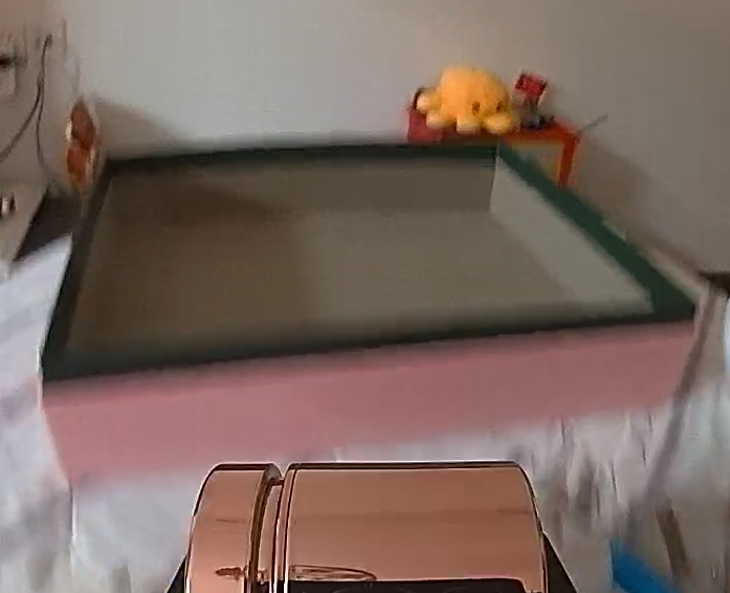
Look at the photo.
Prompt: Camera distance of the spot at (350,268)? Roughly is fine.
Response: roughly 0.38 metres

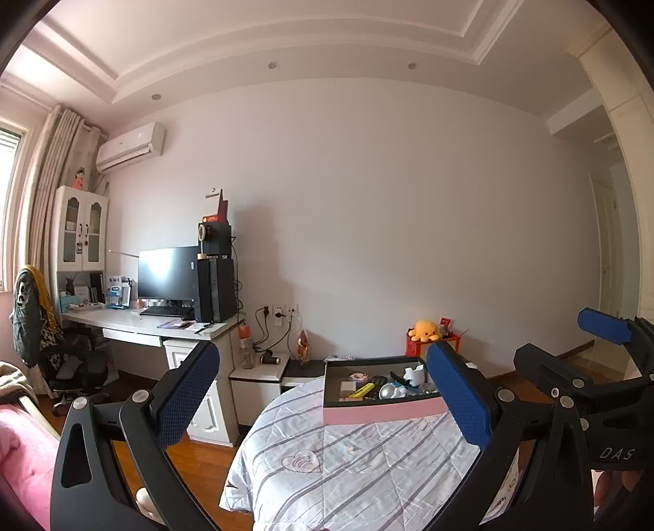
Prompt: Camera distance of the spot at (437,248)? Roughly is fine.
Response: roughly 1.61 metres

